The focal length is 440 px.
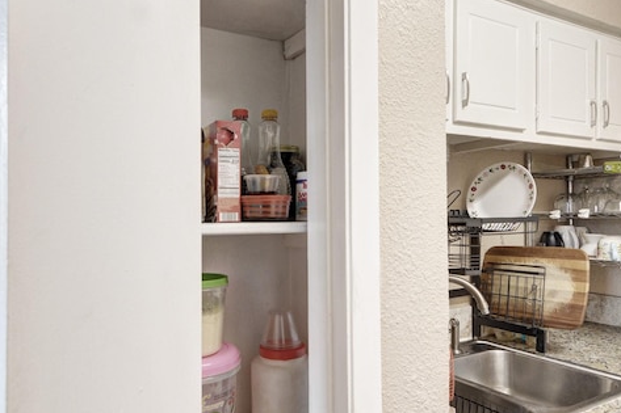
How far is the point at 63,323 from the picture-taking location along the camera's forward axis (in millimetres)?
314

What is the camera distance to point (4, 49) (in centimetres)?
30

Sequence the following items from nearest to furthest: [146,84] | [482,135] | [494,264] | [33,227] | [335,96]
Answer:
[33,227] → [146,84] → [335,96] → [482,135] → [494,264]

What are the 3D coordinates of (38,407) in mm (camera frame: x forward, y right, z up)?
(298, -196, -145)

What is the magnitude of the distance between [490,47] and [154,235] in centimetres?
140

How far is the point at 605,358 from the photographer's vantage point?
4.97 feet

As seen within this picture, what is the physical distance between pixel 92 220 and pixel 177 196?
0.23 feet

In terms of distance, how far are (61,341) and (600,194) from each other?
2.14 meters

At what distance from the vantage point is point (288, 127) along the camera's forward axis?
0.96 m

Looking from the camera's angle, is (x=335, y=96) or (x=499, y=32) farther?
(x=499, y=32)

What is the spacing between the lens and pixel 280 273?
96cm

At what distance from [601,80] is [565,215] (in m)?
0.54

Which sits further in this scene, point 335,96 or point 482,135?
point 482,135

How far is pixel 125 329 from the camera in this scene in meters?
0.34

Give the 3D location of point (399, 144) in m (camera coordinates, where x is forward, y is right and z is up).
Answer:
(0.72, 0.14, 0.10)

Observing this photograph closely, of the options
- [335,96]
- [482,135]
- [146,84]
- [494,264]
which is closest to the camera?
[146,84]

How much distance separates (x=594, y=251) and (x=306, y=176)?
1595 mm

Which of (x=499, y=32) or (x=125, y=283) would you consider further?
(x=499, y=32)

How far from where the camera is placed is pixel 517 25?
1540 mm

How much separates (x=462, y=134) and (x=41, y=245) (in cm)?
131

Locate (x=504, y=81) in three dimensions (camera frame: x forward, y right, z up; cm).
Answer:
(149, 62, 39)

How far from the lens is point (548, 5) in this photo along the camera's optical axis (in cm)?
159

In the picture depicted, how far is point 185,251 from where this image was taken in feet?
1.21
